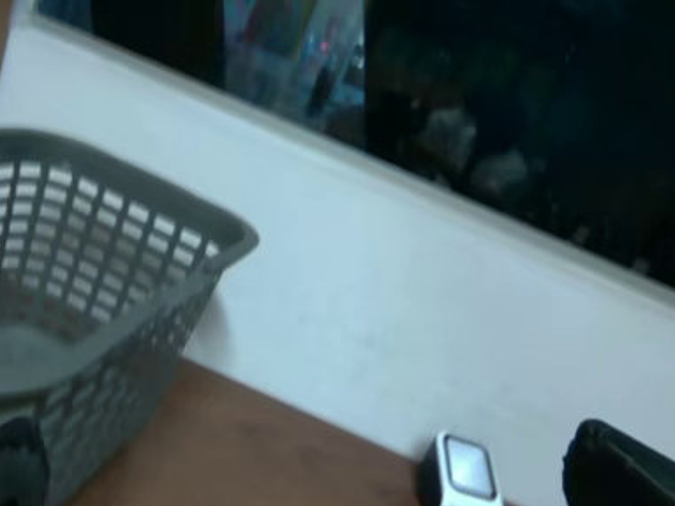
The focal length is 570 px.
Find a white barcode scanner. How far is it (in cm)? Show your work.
Pixel: (457, 485)
Opposite edges: (422, 503), (496, 480)
Size in pixels = sqrt((496 - 422)**2 + (503 - 480)**2) = 77 px
Actual size ~ 10.2 cm
Distance from the camera = focal length * actual size / size in pixels = 570 * 10.2 / 77 = 75.5 cm
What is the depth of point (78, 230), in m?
0.69
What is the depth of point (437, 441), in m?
0.78
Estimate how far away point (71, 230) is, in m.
0.70
